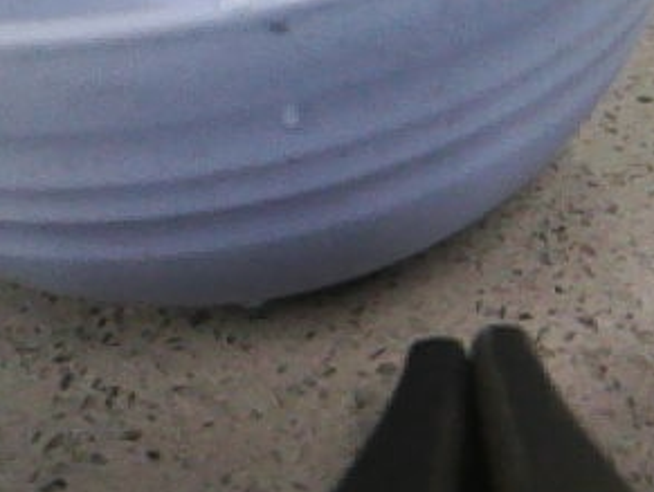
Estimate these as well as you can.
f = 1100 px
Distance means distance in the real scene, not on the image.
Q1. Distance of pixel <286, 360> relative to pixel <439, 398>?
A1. 73 millimetres

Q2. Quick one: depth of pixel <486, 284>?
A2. 174 millimetres

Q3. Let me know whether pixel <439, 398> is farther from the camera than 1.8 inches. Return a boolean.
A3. True

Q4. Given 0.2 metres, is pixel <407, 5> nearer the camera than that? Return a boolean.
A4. True

